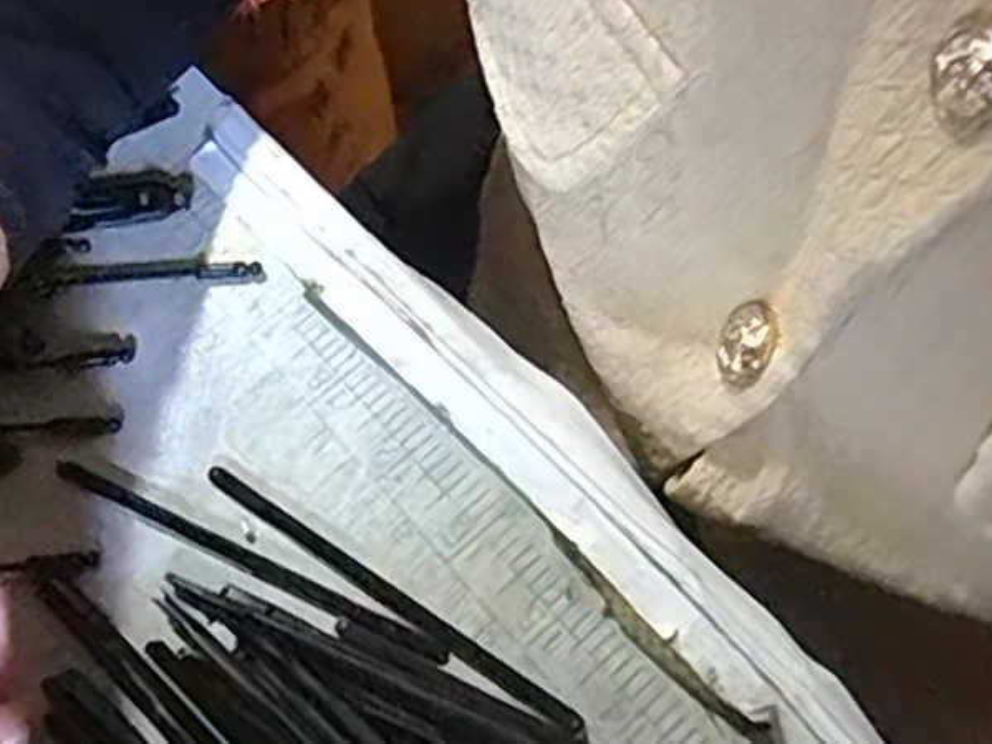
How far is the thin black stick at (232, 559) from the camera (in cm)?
25.2
